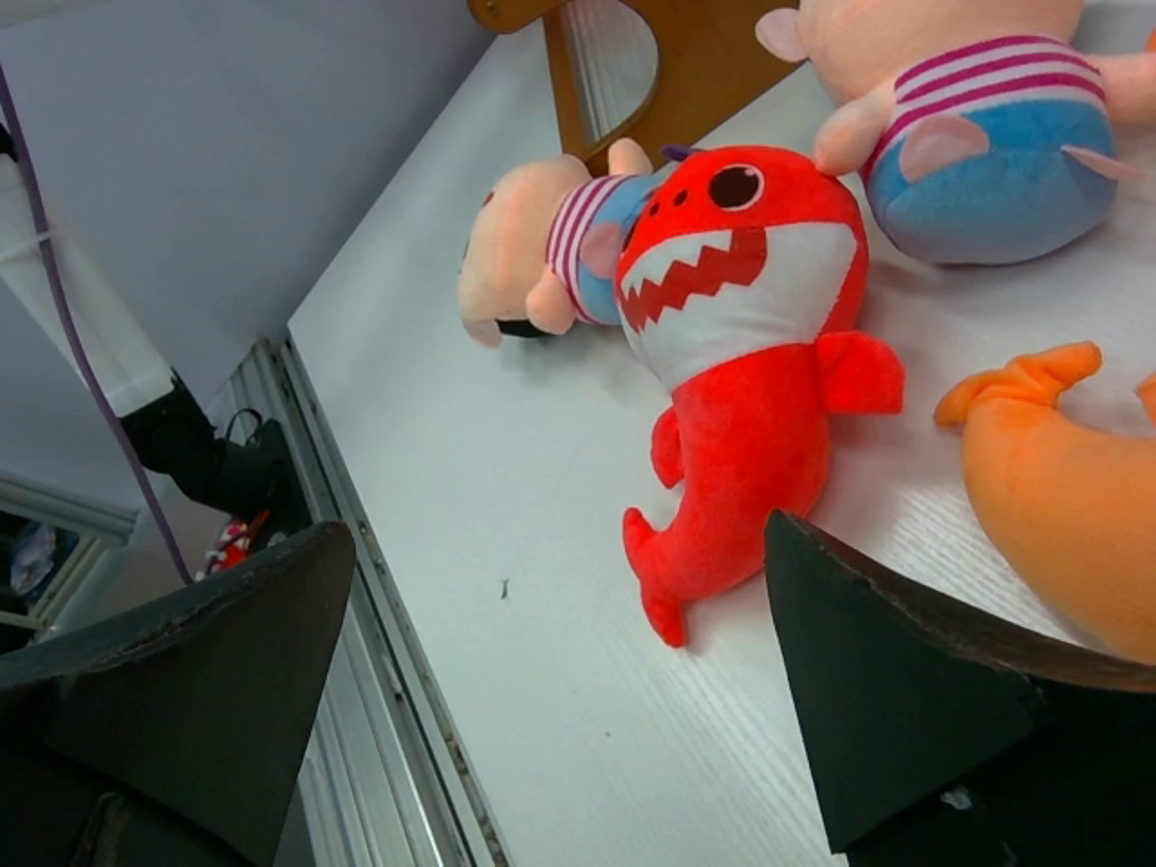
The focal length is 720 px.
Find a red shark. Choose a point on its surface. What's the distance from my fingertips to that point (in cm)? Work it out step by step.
Where the fingertips would meet: pixel (556, 531), depth ≈ 14.9 cm
Red shark: pixel (741, 280), depth ≈ 28.2 cm
Forward = object depth - fingertip depth = 28.2 - 14.9 = 13.3 cm
Right of the fingertips ≈ 6.8 cm
Down from the fingertips ≈ -8.2 cm
Distance = √(forward² + right² + down²) = √(13.3² + 6.8² + (-8.2)²) = 17.0 cm
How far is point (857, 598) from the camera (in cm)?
9.7
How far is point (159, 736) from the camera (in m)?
0.081
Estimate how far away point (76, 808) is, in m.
0.069
